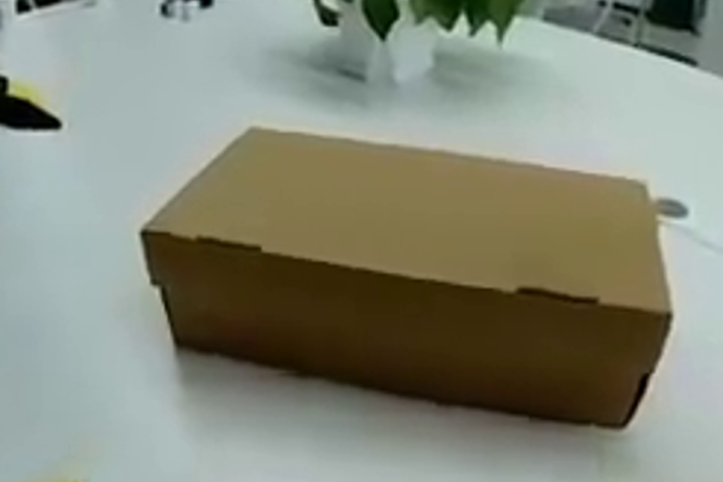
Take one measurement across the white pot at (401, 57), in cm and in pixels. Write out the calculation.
Real span: about 14.5 cm
Edge pixels: (333, 40), (432, 52)
Apparent span = sqrt((432 - 333)^2 + (52 - 40)^2) = 100 px
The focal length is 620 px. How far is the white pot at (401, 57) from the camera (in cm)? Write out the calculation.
Depth = focal length * real span / apparent span = 620 * 14.5 / 100 = 89.9 cm
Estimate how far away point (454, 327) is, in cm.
32.1
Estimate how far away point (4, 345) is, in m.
0.348
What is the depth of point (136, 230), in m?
0.487
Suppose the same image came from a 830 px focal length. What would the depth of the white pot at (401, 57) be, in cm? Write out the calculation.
Depth = focal length * real span / apparent span = 830 * 14.5 / 100 = 120.3 cm
